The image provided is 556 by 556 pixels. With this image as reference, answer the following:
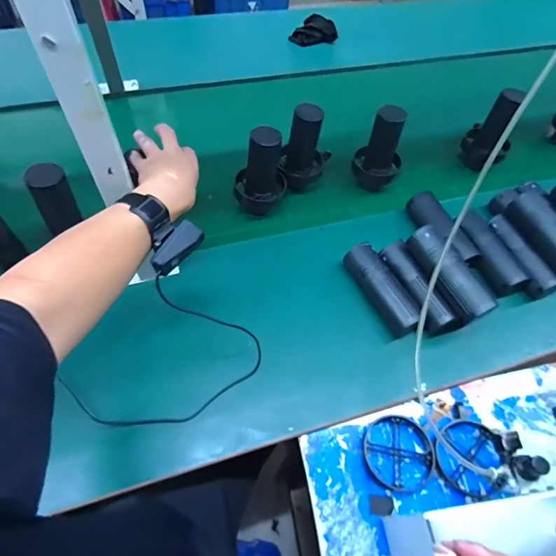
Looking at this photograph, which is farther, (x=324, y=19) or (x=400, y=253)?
(x=324, y=19)

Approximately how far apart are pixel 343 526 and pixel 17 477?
1.310 feet

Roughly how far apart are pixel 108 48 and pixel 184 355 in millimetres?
723

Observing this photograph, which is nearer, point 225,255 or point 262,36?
point 225,255

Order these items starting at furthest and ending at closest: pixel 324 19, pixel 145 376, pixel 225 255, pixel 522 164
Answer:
1. pixel 324 19
2. pixel 522 164
3. pixel 225 255
4. pixel 145 376

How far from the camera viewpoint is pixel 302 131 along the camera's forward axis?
2.386ft

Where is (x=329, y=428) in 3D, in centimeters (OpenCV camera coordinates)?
(7.6, 22.2, 57.6)

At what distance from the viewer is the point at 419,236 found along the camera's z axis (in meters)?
0.636

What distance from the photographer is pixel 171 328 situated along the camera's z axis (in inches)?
24.60

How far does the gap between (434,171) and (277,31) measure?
658mm

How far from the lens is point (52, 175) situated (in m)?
0.570

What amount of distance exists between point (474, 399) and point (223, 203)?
570 mm

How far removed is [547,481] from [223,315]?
0.524 meters

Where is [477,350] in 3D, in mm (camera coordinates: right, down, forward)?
(334, 121, 655)

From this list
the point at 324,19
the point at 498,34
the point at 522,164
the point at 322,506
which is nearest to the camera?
the point at 322,506

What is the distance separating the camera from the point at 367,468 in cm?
54.7

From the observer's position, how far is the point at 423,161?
91.2cm

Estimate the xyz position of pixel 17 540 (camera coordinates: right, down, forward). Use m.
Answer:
(-0.153, 0.154, 0.230)

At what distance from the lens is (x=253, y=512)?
1.221m

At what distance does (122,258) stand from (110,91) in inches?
26.88

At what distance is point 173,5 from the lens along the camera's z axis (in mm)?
2248

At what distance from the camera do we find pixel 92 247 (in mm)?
405

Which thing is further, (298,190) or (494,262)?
(298,190)
